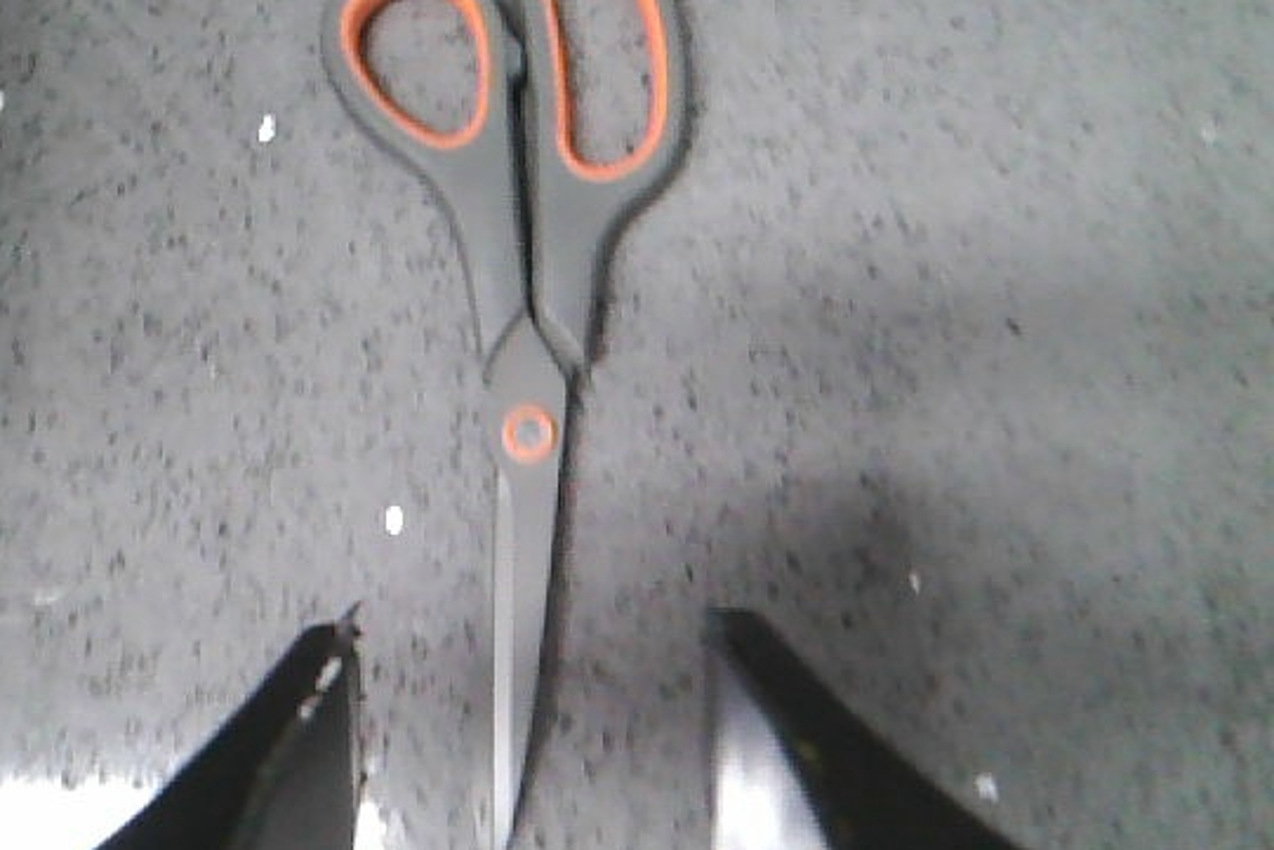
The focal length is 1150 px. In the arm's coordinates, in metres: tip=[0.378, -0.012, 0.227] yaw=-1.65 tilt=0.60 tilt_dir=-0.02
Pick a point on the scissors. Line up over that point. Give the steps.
Scissors: at (538, 213)
Where the gripper would land: (558, 682)
Gap right in the picture: about -0.001 m
Gap up in the picture: about 0.094 m
Picture right, in the arm's axes = (cos(yaw), sin(yaw)) = (cos(-1.65), sin(-1.65)) = (-0.079, -0.997)
Picture up, in the arm's axes = (-sin(yaw), cos(yaw)) = (0.997, -0.079)
Move = gap right * picture right + gap up * picture up = -0.001 * (-0.079, -0.997) + 0.094 * (0.997, -0.079) = (0.094, -0.006) m
Goal = tip + move = (0.378, -0.012) + (0.094, -0.006) = (0.472, -0.018) m
Distance to move = sqrt(0.094^2 + (-0.006)^2) = 0.094 m
Lined up before moving (within 0.02 m)? 0.094 >= 0.02, so no
